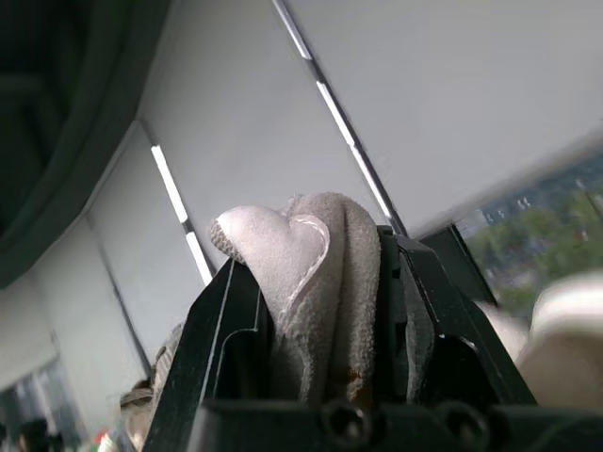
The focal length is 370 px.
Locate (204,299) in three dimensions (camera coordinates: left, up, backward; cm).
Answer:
(1.8, -1.4, -6.7)

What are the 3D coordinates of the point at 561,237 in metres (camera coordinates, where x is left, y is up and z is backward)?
(-0.687, -0.036, -0.952)

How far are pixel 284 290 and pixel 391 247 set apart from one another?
27mm

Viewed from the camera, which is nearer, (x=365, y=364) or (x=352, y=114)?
(x=365, y=364)

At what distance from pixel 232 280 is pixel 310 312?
1.7cm

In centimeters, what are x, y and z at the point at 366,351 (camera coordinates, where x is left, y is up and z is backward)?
(-1.2, -2.3, -6.6)

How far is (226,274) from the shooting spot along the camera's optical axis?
7.2 centimetres

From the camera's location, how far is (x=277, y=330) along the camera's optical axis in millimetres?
63

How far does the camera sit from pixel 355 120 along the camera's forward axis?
108.9 cm

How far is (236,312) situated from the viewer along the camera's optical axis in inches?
2.48

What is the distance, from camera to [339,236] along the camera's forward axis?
72 mm

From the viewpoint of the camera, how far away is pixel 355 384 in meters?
0.07

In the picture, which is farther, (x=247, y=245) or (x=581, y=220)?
(x=581, y=220)

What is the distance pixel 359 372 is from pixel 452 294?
2.2 centimetres

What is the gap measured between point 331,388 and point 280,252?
0.086 ft

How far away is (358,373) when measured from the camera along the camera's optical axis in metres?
0.07

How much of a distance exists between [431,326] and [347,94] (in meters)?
1.12

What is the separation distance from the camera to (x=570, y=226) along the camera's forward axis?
3.031 ft

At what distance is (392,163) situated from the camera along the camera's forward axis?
1.03 metres

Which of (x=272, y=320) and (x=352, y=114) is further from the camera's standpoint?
(x=352, y=114)
